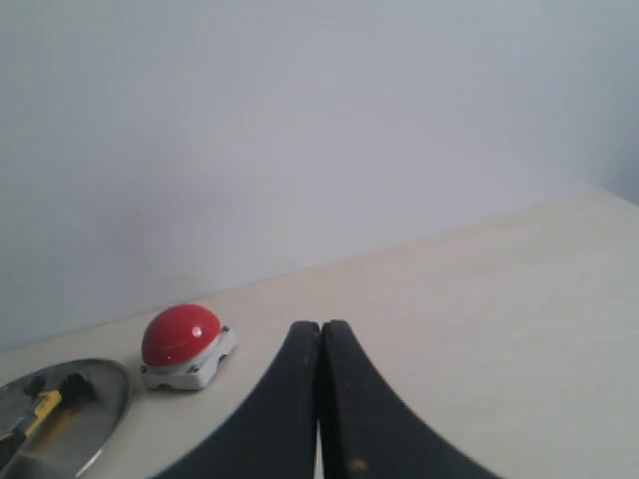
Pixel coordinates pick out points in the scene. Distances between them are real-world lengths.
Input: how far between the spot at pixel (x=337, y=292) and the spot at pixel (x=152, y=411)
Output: Looks like 0.258 m.
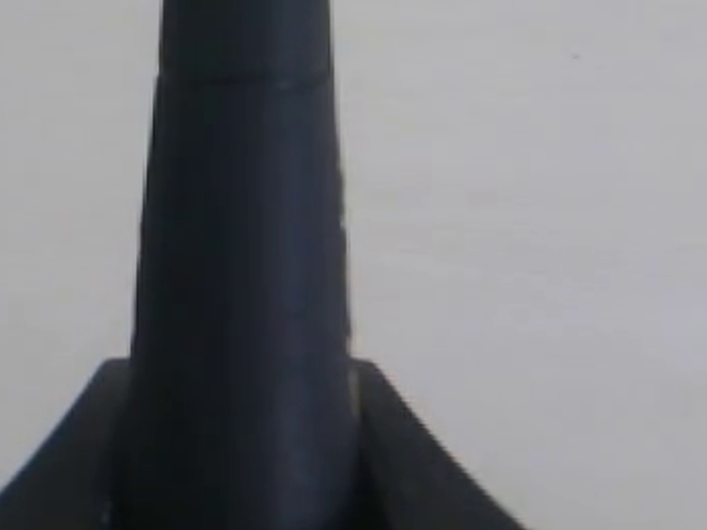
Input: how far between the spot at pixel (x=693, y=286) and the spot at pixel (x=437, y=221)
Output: Looks like 0.066 m.
